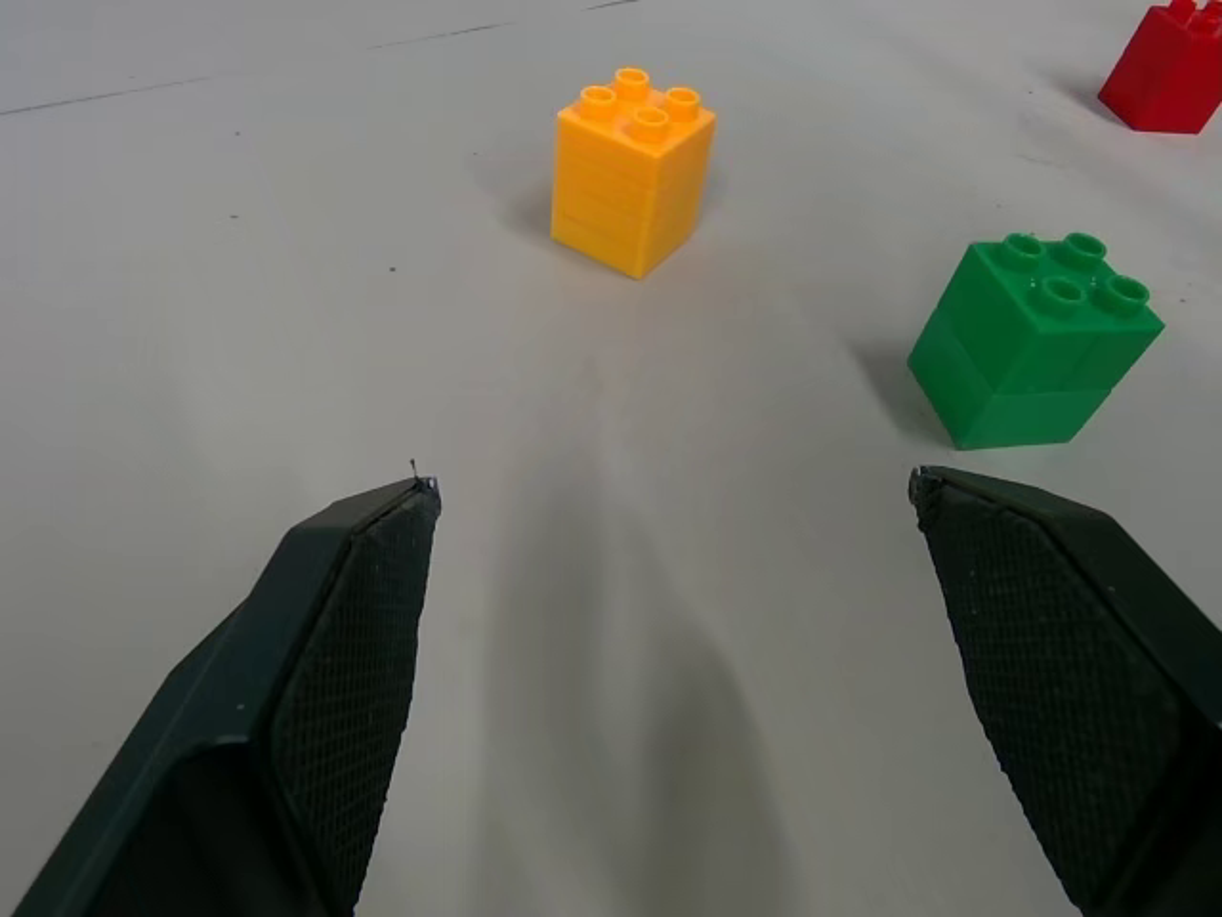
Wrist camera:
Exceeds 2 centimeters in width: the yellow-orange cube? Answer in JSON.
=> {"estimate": true}
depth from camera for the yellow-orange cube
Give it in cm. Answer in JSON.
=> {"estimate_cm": 18.9}
